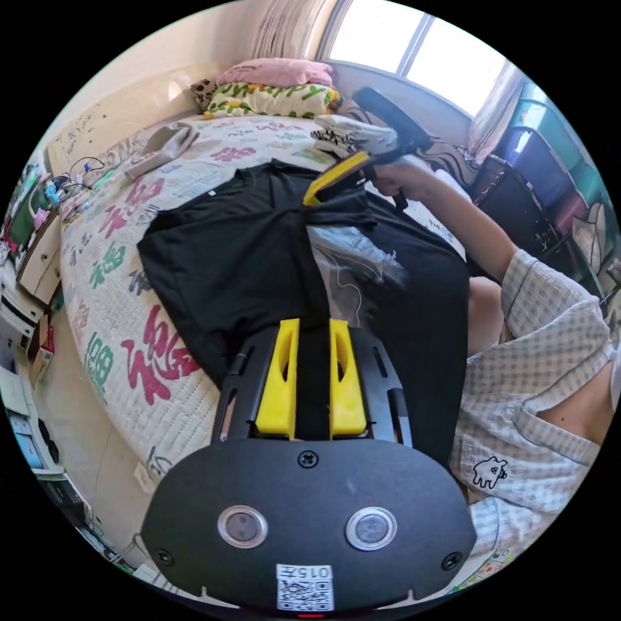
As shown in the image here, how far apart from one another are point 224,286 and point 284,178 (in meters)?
0.290

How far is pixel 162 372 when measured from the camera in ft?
0.551

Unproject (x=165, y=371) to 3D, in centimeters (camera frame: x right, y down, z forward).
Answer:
(-17.8, 6.7, 16.9)

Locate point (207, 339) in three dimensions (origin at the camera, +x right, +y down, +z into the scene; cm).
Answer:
(-12.4, 2.7, 19.2)

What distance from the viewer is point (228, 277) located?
22.7 centimetres

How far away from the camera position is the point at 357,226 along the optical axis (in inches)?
12.44

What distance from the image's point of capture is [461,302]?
1.023 feet

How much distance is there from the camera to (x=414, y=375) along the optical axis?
0.226 m

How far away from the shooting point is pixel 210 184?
29.9 cm

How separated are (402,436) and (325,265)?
0.244 meters

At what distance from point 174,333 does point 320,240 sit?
25.5 centimetres

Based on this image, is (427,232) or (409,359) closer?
(409,359)

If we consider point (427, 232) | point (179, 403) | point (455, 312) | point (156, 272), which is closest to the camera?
point (179, 403)

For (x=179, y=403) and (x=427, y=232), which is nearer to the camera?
(x=179, y=403)

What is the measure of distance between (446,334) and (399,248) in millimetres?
184

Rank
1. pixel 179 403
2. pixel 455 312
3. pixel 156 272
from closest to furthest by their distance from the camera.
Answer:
pixel 179 403 < pixel 156 272 < pixel 455 312

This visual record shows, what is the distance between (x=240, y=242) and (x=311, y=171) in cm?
27.9

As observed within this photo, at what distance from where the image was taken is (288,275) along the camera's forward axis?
0.245 meters

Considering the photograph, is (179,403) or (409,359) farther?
(409,359)

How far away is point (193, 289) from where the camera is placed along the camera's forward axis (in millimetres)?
209

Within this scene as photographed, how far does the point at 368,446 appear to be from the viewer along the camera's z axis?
0.048m

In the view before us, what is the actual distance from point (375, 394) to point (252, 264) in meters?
0.230

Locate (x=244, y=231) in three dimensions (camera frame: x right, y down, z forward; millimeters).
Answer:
(-109, -134, 257)
